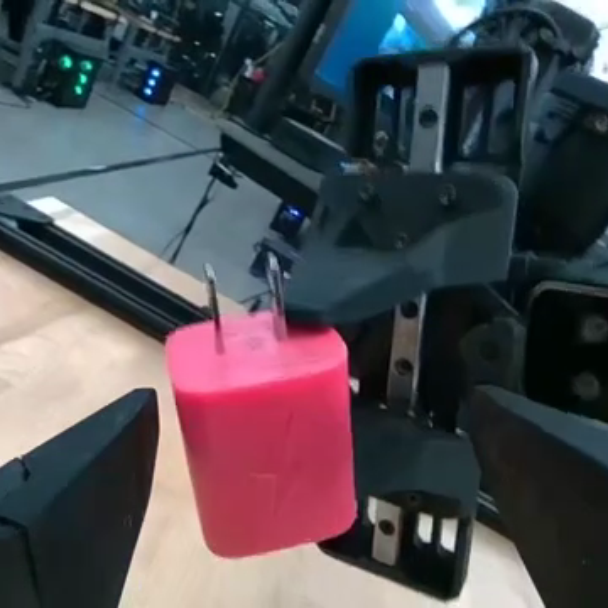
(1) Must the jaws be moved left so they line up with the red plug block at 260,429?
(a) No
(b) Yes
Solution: (b)
